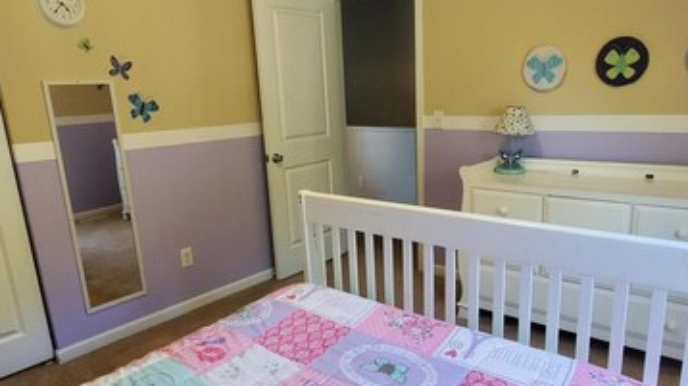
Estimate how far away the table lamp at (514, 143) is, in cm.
262.7
